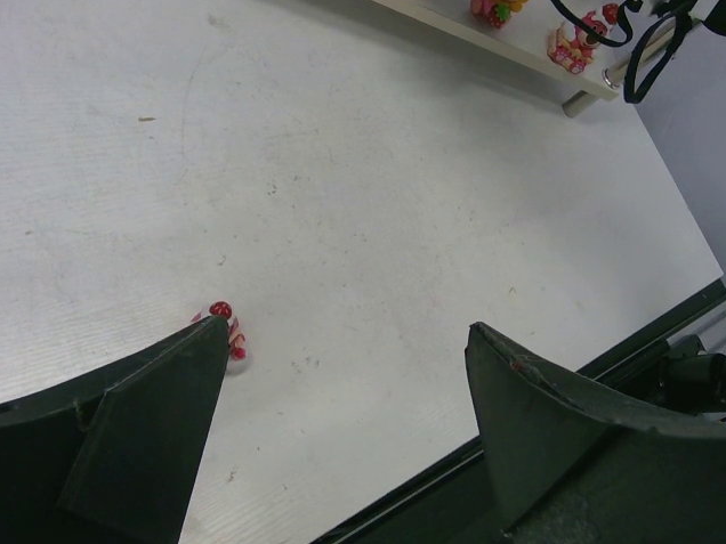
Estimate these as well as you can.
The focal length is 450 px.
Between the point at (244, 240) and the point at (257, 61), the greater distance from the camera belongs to the point at (257, 61).
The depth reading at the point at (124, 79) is 35.8 cm.
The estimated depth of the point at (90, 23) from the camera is 36.0 cm.
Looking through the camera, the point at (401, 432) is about 36.6 cm away.
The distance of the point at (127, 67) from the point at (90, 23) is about 4.6 cm.
